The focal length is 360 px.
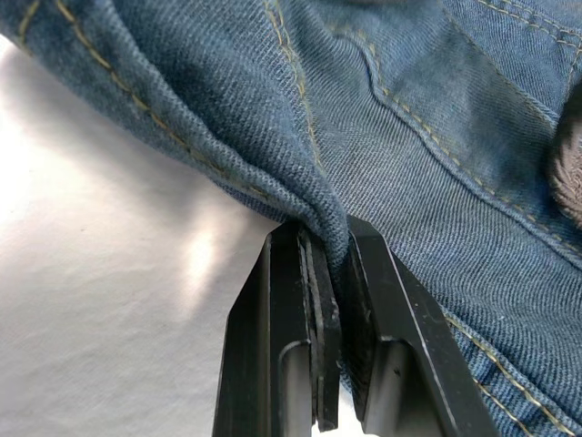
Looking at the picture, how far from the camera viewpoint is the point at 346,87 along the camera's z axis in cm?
11.3

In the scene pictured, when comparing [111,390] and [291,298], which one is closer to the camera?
[291,298]

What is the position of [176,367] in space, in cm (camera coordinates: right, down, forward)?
(-3.0, 4.2, 9.3)

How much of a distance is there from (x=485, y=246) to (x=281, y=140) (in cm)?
7.4

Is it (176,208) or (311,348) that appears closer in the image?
(311,348)

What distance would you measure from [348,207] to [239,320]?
51mm

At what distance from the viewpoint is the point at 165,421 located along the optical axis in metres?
0.089

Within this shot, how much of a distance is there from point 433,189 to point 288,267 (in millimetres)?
65

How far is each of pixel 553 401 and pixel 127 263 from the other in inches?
4.43

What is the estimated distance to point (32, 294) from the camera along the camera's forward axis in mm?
90

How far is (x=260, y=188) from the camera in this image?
0.243 ft

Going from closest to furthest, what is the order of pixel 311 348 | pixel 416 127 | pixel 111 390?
pixel 311 348 → pixel 111 390 → pixel 416 127

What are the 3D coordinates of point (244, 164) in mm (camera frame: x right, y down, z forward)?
(-10, -10, 73)

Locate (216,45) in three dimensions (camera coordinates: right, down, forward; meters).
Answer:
(-0.014, -0.032, 0.068)

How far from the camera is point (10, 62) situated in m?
0.102

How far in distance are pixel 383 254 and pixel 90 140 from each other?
0.088m

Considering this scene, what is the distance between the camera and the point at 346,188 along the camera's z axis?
10.3 cm

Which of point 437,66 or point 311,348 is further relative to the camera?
point 437,66

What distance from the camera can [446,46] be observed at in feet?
0.437

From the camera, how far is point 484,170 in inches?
4.60

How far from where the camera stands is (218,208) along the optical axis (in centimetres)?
10.4

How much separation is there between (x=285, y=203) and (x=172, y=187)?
0.150ft

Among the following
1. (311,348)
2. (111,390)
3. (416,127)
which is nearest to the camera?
(311,348)
